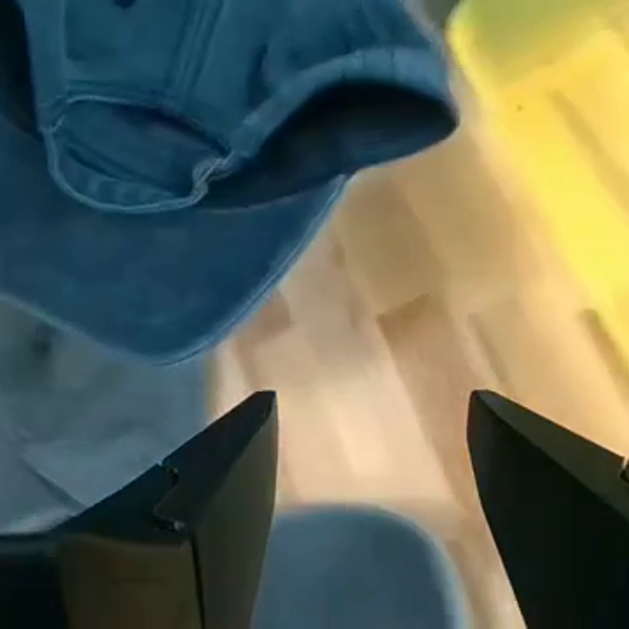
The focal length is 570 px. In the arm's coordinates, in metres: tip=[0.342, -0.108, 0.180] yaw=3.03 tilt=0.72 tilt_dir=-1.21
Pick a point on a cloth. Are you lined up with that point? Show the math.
Cloth: at (60, 416)
Going straight down, the gripper lands at: (495, 449)
Gap right in the picture ~ -0.262 m
Gap up in the picture ~ 0.023 m
Picture right, in the arm's axes = (cos(yaw), sin(yaw)) = (cos(3.03), sin(3.03)) = (-0.994, 0.111)
Picture up, in the arm's axes = (-sin(yaw), cos(yaw)) = (-0.111, -0.994)
Move = gap right * picture right + gap up * picture up = -0.262 * (-0.994, 0.111) + 0.023 * (-0.111, -0.994) = (0.258, -0.052) m
New position = tip + move = (0.342, -0.108) + (0.258, -0.052) = (0.600, -0.160) m
Length of the move = sqrt(0.258**2 + (-0.052)**2) = 0.263 m
Lined up (within 0.02 m)? 0.263 >= 0.02, so no
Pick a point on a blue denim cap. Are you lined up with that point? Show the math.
Blue denim cap: at (95, 154)
Going straight down, the gripper lands at: (495, 449)
Gap right in the picture ~ -0.125 m
Gap up in the picture ~ 0.107 m
Picture right, in the arm's axes = (cos(yaw), sin(yaw)) = (cos(3.03), sin(3.03)) = (-0.994, 0.111)
Picture up, in the arm's axes = (-sin(yaw), cos(yaw)) = (-0.111, -0.994)
Move = gap right * picture right + gap up * picture up = -0.125 * (-0.994, 0.111) + 0.107 * (-0.111, -0.994) = (0.112, -0.120) m
New position = tip + move = (0.342, -0.108) + (0.112, -0.120) = (0.454, -0.228) m
Length of the move = sqrt(0.112**2 + (-0.120)**2) = 0.164 m
Lined up (within 0.02 m)? 0.164 >= 0.02, so no
